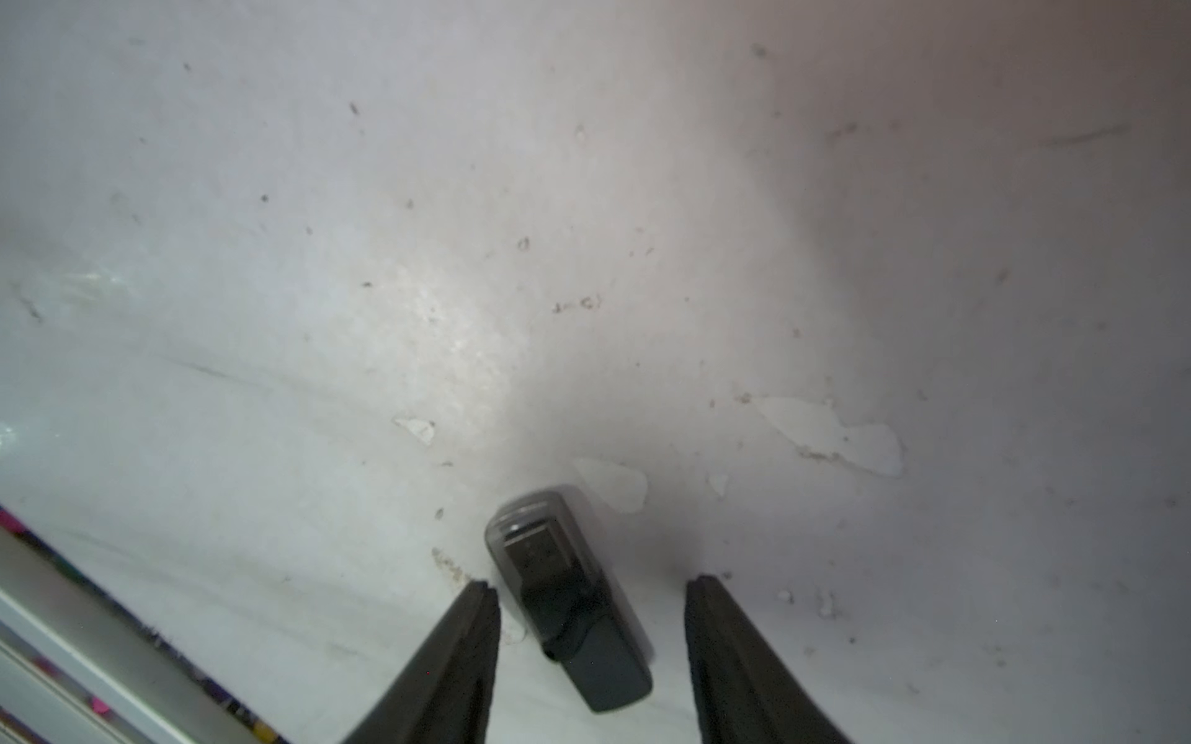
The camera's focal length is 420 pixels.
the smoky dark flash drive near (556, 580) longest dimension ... 55 mm
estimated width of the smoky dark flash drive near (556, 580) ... 20 mm
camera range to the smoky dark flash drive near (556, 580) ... 92 mm
